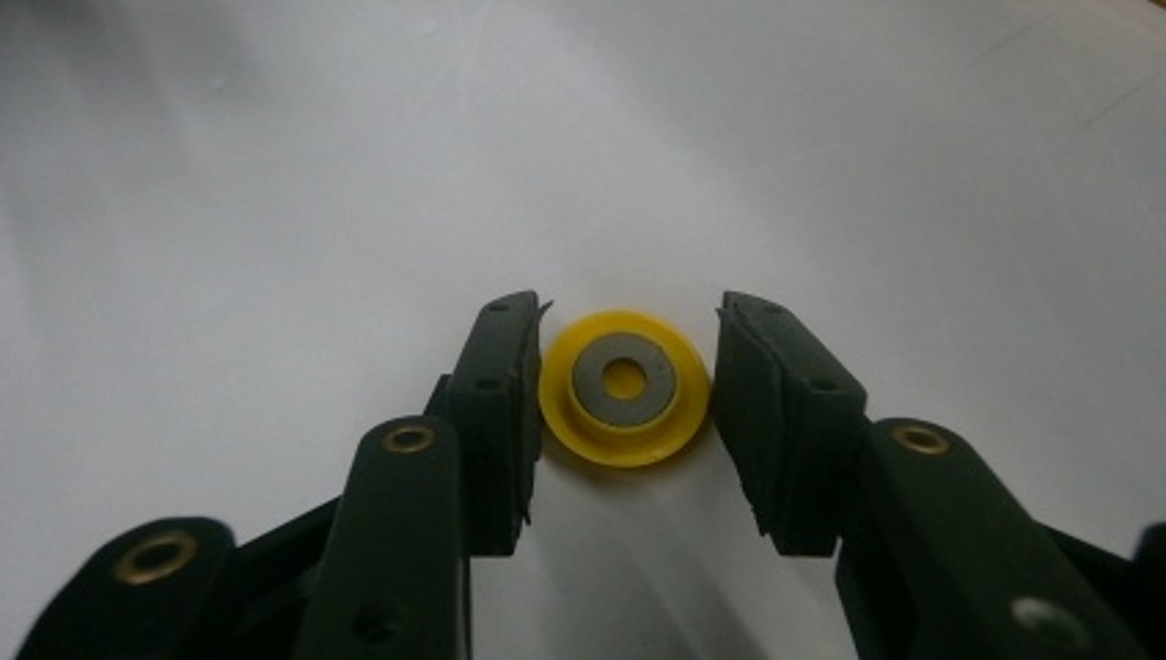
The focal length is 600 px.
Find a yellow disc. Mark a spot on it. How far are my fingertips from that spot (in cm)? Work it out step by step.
Where the fingertips would meet: pixel (629, 364), depth ≈ 11.2 cm
Yellow disc: pixel (633, 446), depth ≈ 9.2 cm
Forward = object depth - fingertip depth = 9.2 - 11.2 = -2.0 cm
Right of the fingertips ≈ -0.1 cm
Down from the fingertips ≈ 1.1 cm
Total distance = √(forward² + right² + down²) = √((-2.0)² + (-0.1)² + 1.1²) = 2.3 cm
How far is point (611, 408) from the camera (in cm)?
8.9
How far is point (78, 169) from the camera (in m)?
0.137
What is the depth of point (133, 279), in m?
0.122
